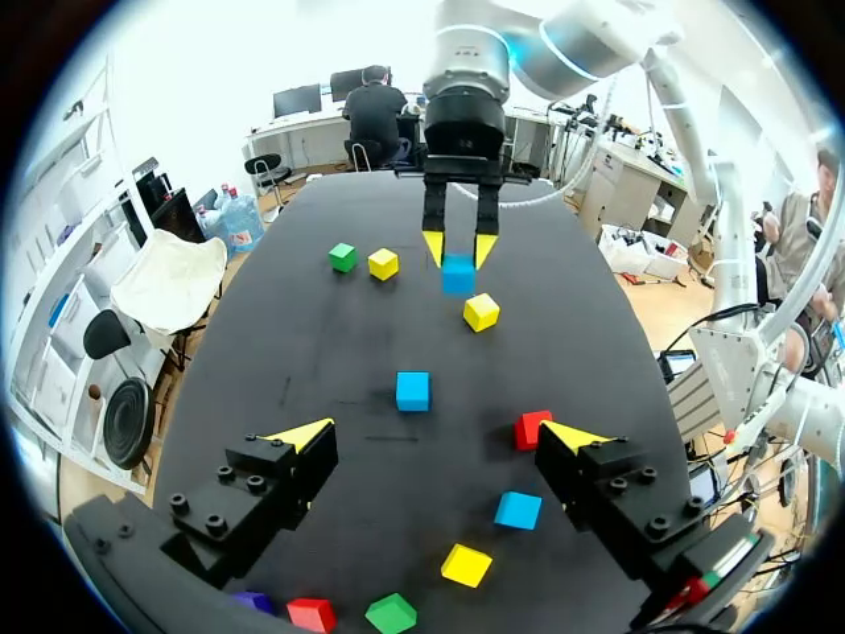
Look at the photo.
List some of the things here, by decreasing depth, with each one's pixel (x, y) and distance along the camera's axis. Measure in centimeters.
1. black chair: [371, 152], 158.5 cm
2. black chair: [267, 171], 155.8 cm
3. plastic water bottle: [242, 222], 149.4 cm
4. white desk: [625, 184], 139.0 cm
5. green cube: [342, 258], 38.1 cm
6. yellow cube: [383, 263], 37.2 cm
7. yellow cube: [481, 312], 32.1 cm
8. red cube: [527, 428], 23.4 cm

